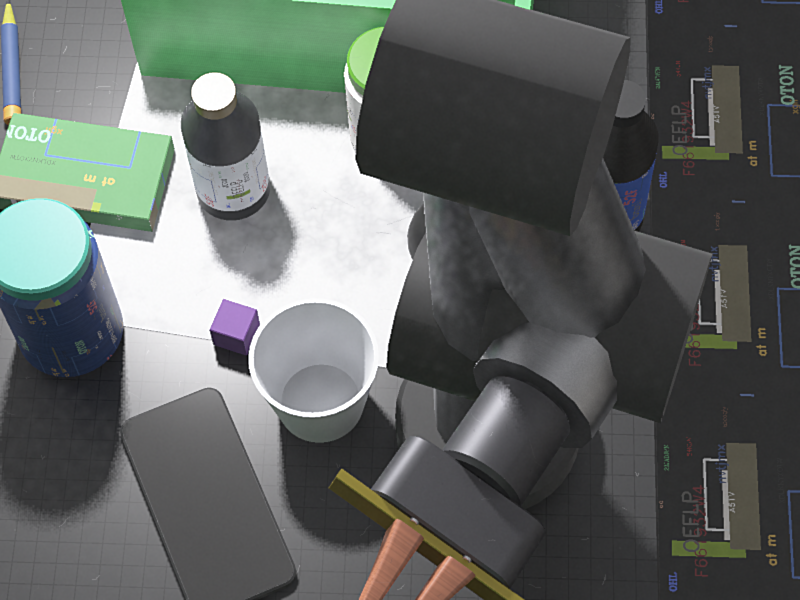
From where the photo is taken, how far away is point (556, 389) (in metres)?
1.026

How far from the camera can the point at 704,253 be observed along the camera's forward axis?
1070 millimetres

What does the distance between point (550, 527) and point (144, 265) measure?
0.360 m

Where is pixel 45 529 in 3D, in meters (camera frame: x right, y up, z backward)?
(-0.248, -0.160, -1.333)

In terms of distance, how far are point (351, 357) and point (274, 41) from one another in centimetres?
25.3

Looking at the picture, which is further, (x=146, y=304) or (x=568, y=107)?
(x=146, y=304)

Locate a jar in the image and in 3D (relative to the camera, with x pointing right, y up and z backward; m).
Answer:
(56, 289), at (-0.228, 0.007, -1.264)

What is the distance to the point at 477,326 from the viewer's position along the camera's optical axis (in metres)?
1.101

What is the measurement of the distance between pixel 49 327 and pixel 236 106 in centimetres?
20.2

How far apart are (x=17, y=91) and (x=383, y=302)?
0.336 m

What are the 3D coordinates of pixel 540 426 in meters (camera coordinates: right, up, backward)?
(0.076, -0.068, -1.026)

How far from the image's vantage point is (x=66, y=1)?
5.012ft

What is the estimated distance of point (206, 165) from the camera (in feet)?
4.479

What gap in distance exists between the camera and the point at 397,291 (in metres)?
1.407

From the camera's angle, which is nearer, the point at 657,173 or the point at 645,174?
the point at 645,174

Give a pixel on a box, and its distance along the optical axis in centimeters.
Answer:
(86, 169), 143.4 centimeters

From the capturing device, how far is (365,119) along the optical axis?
2.944 feet

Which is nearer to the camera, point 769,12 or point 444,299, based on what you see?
point 444,299

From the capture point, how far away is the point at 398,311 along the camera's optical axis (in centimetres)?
115.7
